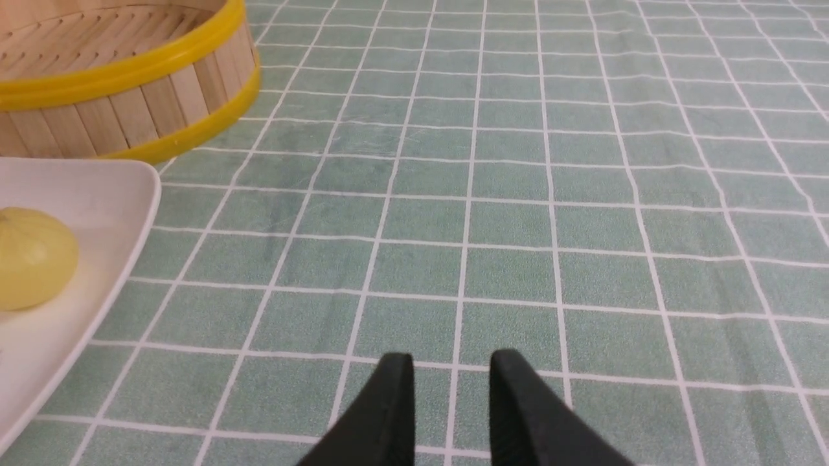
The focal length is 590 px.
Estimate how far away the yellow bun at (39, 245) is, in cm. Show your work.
Physical size ≈ 4.5 cm
Edge pixels: (39, 211), (39, 304)
Apparent size = 304 − 211 = 93 px
Depth = focal length × physical size ÷ apparent size = 590 × 4.5 ÷ 93 = 28.5 cm
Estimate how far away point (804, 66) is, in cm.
45.7
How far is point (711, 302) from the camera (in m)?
0.283
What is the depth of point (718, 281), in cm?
29.4
